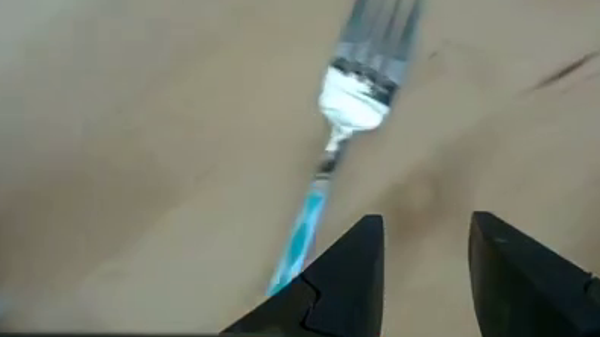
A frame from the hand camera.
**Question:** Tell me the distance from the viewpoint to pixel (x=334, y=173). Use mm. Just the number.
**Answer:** 208

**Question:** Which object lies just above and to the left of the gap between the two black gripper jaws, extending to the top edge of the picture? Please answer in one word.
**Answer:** Fork

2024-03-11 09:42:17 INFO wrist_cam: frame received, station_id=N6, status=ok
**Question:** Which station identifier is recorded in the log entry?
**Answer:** The recorded station identifier is N6.

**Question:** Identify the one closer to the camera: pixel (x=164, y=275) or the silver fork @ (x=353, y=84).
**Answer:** silver fork @ (x=353, y=84)

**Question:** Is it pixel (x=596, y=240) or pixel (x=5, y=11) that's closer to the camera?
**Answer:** pixel (x=596, y=240)

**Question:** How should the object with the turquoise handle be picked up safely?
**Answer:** It should be gripped gently by its handle, keeping clear of the pointed end.

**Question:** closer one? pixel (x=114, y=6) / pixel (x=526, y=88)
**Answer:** pixel (x=526, y=88)

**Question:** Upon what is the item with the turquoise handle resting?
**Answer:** On a light brown surface

